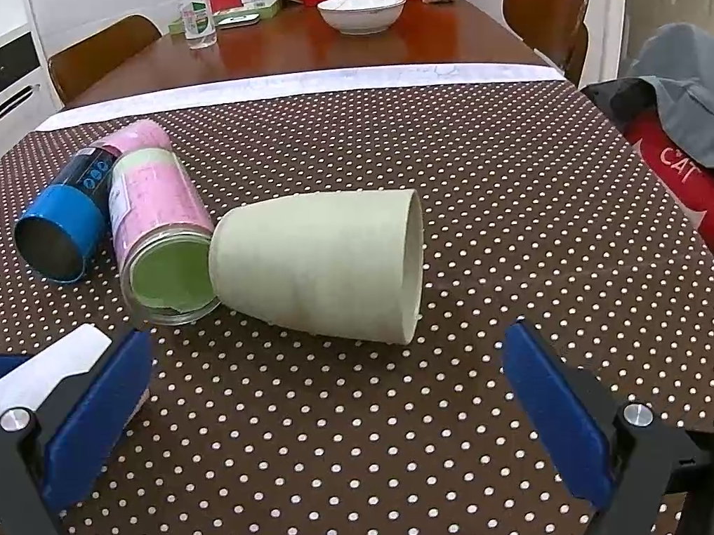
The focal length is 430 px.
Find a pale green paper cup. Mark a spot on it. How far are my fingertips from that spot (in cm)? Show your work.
Where the fingertips would meet: at (331, 324), depth ≈ 12.9 cm
Pale green paper cup: at (323, 263), depth ≈ 19.8 cm
Ahead = object depth - fingertip depth = 19.8 - 12.9 = 6.9 cm
Right of the fingertips ≈ -0.3 cm
Down from the fingertips ≈ -0.9 cm
Straight-line distance = √(ahead² + right² + down²) = √(6.9² + (-0.3)² + (-0.9)²) = 7.0 cm
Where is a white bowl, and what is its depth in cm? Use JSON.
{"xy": [369, 13], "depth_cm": 72.3}
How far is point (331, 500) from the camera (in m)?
0.162
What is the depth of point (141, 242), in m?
0.227
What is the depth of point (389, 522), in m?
0.149
